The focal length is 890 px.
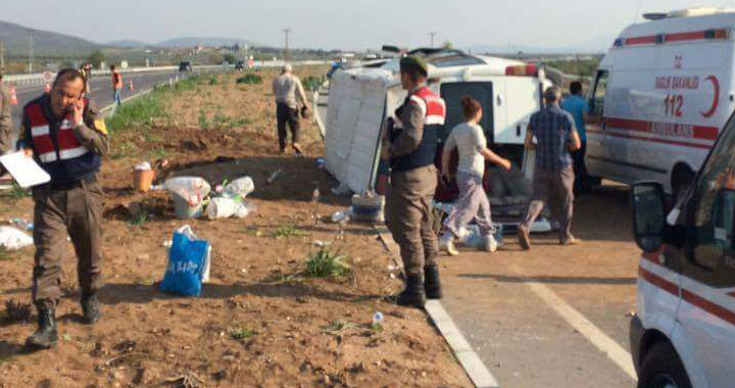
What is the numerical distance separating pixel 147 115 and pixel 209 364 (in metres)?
19.5

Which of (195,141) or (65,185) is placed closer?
(65,185)

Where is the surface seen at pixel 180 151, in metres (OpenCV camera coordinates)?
(-3.71, -0.84, 17.58)

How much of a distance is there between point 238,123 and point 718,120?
16.4 meters

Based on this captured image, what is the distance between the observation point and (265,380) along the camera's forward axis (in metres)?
5.65

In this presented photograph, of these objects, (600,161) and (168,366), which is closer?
(168,366)

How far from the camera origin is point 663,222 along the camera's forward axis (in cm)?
387

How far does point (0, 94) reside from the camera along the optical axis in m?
12.2

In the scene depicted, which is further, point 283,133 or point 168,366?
point 283,133

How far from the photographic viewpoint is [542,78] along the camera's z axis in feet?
37.2

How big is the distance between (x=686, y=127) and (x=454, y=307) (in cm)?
471

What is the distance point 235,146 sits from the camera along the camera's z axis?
18.3 meters

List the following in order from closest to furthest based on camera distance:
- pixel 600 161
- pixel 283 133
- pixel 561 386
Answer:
pixel 561 386, pixel 600 161, pixel 283 133

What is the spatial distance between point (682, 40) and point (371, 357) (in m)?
6.92

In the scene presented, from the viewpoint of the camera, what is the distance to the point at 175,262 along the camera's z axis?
754cm

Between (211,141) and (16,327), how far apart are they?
1257cm

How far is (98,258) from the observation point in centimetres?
651

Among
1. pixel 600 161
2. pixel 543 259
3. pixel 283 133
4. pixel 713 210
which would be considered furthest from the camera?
pixel 283 133

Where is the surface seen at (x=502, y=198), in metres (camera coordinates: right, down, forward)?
(1.79, 0.06, 11.77)

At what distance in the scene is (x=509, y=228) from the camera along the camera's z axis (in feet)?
35.3

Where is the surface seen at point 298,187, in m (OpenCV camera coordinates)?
(-1.05, -0.10, 13.48)

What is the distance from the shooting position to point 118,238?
32.2ft

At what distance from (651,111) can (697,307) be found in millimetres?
8351
